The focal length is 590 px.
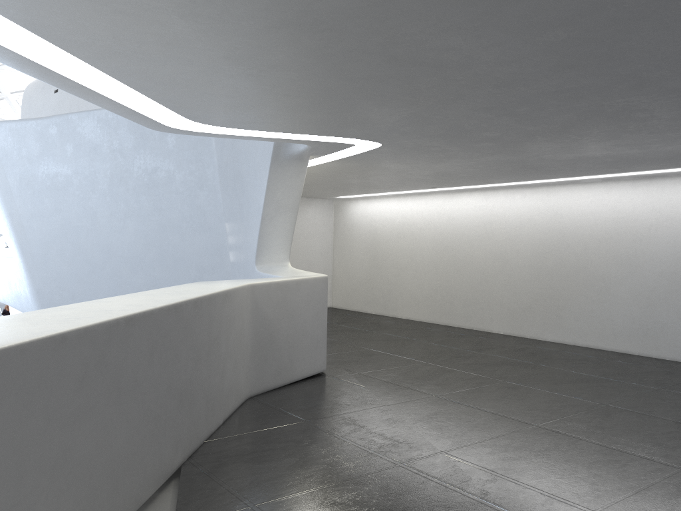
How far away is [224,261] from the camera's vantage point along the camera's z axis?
14.1m

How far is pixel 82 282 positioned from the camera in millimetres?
16308

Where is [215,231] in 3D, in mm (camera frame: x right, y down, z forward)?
(-3013, -587, 14251)

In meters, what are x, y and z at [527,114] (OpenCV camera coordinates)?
(2.28, -1.71, 7.17)

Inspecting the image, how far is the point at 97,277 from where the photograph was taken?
52.7 ft

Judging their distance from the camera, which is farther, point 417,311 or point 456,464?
point 417,311

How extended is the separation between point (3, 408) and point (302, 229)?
17.1m

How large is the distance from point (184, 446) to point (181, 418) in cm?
34

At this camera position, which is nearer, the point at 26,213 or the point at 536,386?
the point at 536,386

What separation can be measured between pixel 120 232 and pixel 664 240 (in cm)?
1307

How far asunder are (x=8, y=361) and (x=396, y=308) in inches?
620

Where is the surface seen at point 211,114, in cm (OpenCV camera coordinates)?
(-151, -165, 693)

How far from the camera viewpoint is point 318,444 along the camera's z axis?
6689 millimetres

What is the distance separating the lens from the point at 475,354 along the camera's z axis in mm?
12408

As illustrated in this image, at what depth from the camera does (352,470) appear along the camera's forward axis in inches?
233

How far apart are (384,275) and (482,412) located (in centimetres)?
1102

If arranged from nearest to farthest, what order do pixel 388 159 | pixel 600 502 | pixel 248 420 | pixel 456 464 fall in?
pixel 600 502 → pixel 456 464 → pixel 248 420 → pixel 388 159

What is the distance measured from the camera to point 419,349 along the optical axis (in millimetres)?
12911

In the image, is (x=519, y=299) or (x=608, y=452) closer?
(x=608, y=452)

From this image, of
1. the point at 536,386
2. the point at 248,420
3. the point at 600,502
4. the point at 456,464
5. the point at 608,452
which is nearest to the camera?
the point at 600,502

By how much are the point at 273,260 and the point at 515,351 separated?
5.63 m

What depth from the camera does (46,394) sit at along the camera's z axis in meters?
3.63

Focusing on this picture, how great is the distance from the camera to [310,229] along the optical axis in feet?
67.2
